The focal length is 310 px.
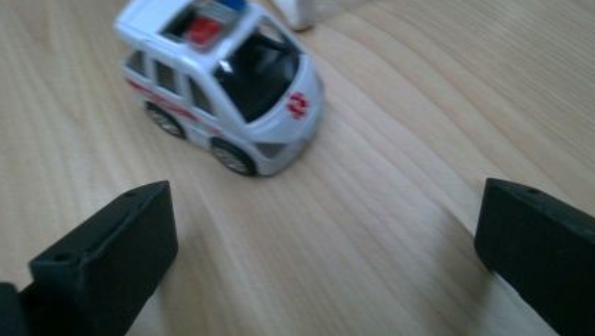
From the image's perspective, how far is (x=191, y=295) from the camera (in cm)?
9.1

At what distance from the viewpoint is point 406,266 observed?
0.308 feet

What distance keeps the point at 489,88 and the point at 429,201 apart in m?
0.059

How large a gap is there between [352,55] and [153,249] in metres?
0.107

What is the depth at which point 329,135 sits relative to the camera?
4.52 inches

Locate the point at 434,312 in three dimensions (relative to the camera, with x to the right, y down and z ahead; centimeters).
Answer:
(3.9, 4.1, 8.8)

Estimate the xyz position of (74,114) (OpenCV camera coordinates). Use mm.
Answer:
(-86, -21, 120)

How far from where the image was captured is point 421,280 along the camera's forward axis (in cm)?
9.2

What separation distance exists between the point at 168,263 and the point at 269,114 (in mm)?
50

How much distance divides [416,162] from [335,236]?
0.039 meters

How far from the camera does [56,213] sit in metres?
0.102

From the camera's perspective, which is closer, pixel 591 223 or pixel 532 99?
pixel 591 223

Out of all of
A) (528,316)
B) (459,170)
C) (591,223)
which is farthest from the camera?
(459,170)

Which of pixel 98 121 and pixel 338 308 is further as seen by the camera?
pixel 98 121

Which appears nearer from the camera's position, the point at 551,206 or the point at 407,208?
the point at 551,206

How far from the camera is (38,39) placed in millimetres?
138

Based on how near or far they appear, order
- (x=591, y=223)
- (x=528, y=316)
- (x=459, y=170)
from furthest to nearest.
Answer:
(x=459, y=170), (x=528, y=316), (x=591, y=223)

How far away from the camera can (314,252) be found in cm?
9.6

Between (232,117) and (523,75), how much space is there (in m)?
0.121

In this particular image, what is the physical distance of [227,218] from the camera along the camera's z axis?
0.331 ft

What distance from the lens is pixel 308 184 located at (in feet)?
0.348

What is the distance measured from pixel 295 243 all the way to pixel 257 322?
25mm

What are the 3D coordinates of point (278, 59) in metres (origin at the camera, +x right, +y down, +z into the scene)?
(-0.006, -0.033, 0.094)
